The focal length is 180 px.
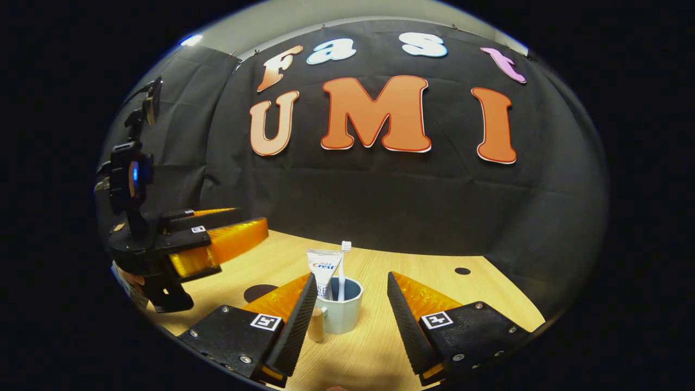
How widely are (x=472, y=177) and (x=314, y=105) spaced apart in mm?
619

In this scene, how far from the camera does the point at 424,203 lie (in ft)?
1.719

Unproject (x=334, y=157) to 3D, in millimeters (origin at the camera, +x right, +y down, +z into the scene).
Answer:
(-51, -172, 587)

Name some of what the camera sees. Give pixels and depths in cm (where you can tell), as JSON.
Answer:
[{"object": "wooden counter", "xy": [499, 288]}, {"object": "dark round coaster", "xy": [260, 292]}, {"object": "black cloth wall", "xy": [380, 201], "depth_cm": 57.4}, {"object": "toothbrush", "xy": [342, 288]}]

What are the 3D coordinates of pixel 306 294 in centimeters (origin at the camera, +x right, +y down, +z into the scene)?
(-3.1, 7.7, 10.8)

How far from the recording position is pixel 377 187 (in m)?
0.564

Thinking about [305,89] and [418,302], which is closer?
[418,302]

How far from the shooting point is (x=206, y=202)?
2.390 ft

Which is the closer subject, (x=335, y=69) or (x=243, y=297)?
(x=243, y=297)

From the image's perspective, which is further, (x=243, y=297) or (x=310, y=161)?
(x=310, y=161)

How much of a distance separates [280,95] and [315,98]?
0.201 metres

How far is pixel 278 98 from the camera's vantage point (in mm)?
596

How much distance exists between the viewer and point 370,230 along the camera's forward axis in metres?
0.613

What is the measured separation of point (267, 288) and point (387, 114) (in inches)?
24.31

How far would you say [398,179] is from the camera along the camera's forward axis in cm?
53.3

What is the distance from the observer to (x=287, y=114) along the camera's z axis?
60.1 centimetres

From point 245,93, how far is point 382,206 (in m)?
0.948

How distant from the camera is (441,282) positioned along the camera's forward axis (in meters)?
0.348
